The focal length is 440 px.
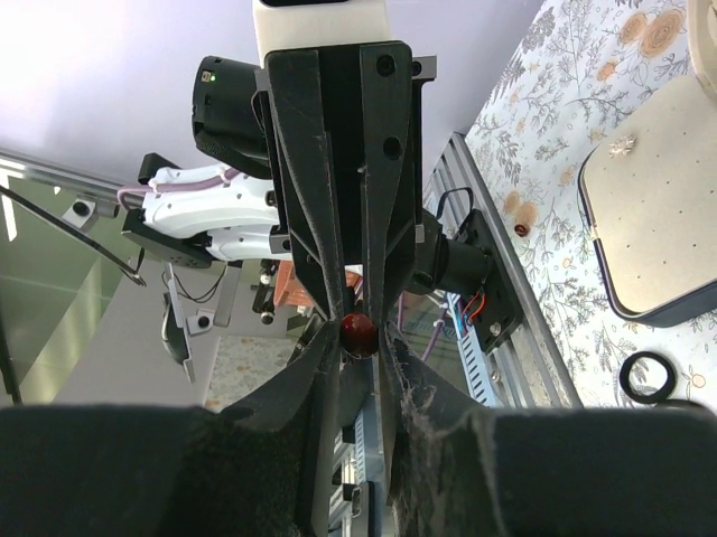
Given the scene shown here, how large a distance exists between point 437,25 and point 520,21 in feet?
0.390

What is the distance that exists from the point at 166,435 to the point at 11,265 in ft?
12.205

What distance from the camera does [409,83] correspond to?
0.175 m

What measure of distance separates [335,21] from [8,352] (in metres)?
4.479

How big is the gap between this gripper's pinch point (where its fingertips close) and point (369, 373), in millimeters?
714

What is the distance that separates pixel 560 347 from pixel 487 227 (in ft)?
0.661

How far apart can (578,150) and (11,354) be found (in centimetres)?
449.3

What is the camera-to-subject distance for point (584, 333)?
1.223 feet

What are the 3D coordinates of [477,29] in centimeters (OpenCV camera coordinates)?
(16.8, -35.5, 63.2)

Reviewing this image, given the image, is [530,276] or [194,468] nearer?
[194,468]

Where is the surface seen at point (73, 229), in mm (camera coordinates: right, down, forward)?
(-419, -63, 630)

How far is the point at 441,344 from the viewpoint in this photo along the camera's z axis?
606 mm

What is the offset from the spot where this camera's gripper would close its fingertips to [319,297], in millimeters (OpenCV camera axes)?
(-18, -8, 40)

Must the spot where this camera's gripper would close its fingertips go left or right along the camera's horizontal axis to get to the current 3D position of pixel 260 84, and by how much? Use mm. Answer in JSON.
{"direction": "left", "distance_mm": 42}

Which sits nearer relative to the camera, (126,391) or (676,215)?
(676,215)

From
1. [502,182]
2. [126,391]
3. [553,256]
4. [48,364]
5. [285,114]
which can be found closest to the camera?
[285,114]

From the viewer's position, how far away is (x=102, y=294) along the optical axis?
124.14 inches

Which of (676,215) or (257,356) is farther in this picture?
(257,356)

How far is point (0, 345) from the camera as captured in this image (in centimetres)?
340.2

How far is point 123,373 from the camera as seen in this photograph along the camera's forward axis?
2.240m

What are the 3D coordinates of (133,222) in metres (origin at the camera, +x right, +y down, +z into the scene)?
(-0.233, -0.053, 0.444)

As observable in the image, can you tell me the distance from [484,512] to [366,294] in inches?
5.06

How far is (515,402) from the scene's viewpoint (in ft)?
1.421

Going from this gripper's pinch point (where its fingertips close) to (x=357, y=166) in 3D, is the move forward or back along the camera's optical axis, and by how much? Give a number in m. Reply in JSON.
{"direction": "forward", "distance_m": 0.039}

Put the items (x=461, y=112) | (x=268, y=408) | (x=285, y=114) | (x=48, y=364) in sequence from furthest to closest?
(x=48, y=364) → (x=461, y=112) → (x=285, y=114) → (x=268, y=408)

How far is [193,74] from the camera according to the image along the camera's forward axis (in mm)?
640

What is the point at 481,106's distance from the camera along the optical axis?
0.714 metres
